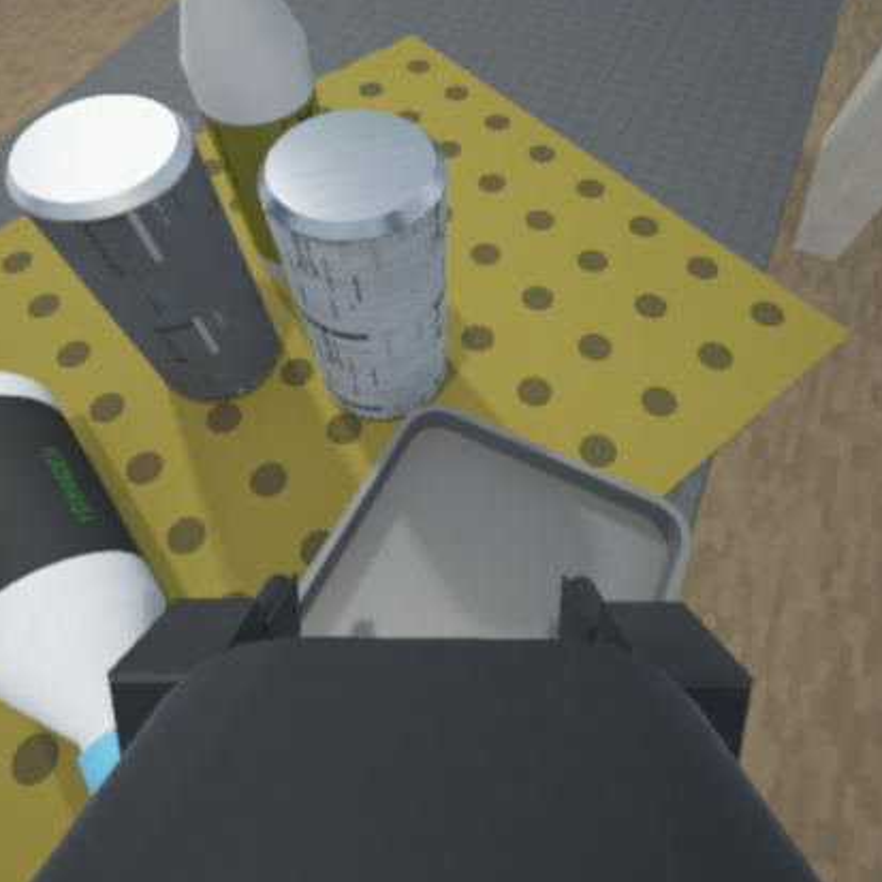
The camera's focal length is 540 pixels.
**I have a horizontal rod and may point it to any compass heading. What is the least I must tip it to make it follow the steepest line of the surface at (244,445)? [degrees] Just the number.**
0

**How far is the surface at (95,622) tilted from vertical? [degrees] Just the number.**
47

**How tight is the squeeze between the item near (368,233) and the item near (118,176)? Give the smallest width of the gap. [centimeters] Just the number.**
3

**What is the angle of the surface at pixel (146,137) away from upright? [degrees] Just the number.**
90

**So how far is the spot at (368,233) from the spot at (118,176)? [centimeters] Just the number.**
9

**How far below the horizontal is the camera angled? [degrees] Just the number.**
62

